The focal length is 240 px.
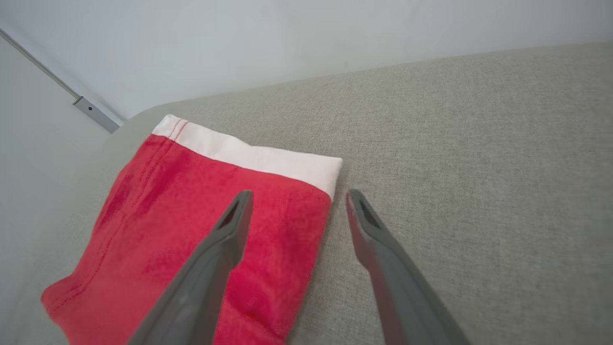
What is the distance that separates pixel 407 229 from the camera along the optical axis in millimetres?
145

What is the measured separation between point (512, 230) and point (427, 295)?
9.5 centimetres

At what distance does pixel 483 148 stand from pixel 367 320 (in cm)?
13.4

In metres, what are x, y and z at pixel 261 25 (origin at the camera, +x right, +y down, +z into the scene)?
(-0.078, -0.296, 0.412)

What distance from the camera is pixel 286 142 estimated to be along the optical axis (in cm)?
26.1

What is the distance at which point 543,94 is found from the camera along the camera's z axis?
15.8 cm

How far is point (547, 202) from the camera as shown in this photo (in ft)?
0.39

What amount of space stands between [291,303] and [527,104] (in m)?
0.21

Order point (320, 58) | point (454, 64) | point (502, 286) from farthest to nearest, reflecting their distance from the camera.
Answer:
point (320, 58) → point (454, 64) → point (502, 286)

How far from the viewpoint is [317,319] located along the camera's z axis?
0.14 meters

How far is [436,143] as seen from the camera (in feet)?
0.57

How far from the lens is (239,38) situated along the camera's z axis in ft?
1.46

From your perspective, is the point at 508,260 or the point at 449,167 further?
the point at 449,167

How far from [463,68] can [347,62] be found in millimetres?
244

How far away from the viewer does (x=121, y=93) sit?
748mm

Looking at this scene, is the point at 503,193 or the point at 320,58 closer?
the point at 503,193

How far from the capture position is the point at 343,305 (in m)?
0.14

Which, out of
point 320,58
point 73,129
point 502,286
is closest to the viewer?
point 502,286

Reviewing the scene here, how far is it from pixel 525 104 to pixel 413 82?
0.10m

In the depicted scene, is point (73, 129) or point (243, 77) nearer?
point (243, 77)

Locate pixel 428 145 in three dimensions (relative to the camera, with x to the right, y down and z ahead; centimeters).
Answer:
(9.3, -3.5, 17.5)

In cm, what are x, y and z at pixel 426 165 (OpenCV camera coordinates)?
(8.6, -1.9, 16.6)

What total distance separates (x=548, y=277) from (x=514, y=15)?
35.6 cm
